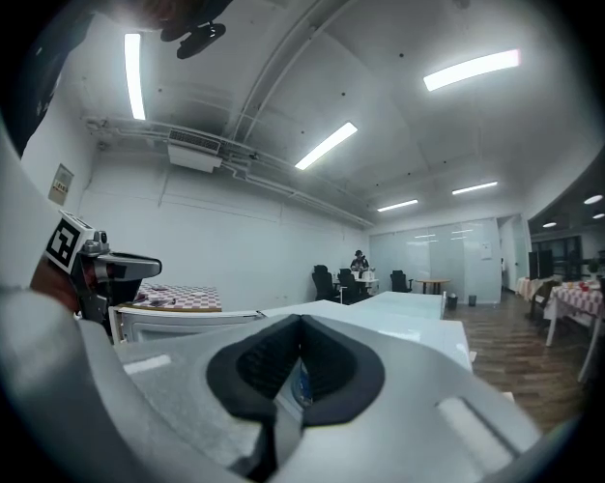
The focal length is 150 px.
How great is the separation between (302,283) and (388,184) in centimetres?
425.4

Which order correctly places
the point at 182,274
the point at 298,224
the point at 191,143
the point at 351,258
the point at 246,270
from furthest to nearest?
the point at 351,258, the point at 298,224, the point at 246,270, the point at 182,274, the point at 191,143

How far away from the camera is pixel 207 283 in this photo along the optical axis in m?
2.57

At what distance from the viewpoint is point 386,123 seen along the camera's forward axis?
2195 mm

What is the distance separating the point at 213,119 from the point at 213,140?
0.55 meters

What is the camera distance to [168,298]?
1.06 metres

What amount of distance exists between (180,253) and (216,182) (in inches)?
66.67

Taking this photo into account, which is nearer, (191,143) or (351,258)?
(191,143)

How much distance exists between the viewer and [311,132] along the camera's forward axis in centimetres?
264.0

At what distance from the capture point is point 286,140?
112.20 inches

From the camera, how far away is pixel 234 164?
2.52m

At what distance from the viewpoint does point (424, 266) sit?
4.06 meters

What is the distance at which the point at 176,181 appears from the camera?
7.571 ft

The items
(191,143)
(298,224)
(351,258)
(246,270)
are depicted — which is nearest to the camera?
(191,143)

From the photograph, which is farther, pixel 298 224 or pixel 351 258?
pixel 351 258

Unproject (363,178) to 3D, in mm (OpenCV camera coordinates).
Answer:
(1953, -2015, 4256)

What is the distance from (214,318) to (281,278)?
3361 millimetres

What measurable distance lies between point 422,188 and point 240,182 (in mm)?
5579

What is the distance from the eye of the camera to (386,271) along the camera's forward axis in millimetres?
5105

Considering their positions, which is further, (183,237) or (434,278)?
(434,278)

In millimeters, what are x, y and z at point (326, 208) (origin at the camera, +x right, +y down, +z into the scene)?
(692, -974, 4181)

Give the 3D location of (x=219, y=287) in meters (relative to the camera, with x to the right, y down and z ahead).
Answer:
(-1.703, 0.948, 2.705)

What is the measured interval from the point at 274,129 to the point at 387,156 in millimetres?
2774
